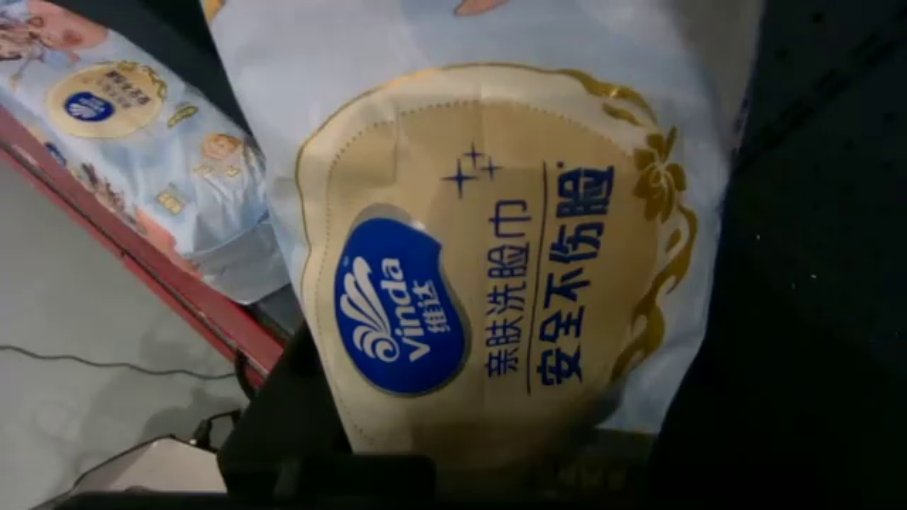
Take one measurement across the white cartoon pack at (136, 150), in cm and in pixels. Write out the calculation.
Real size ≈ 8.3 cm
Opposite edges: (97, 198), (190, 85)
Size in pixels = sqrt((190 - 97)^2 + (198 - 85)^2) = 146 px
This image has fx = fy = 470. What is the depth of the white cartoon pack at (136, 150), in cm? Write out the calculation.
Depth = focal length * real size / size in pixels = 470 * 8.3 / 146 = 26.7 cm
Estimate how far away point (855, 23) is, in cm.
24.9
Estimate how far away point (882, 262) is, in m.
0.325
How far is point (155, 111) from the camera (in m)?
0.260
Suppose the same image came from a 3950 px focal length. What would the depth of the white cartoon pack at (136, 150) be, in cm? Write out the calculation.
Depth = focal length * real size / size in pixels = 3950 * 8.3 / 146 = 224.6 cm
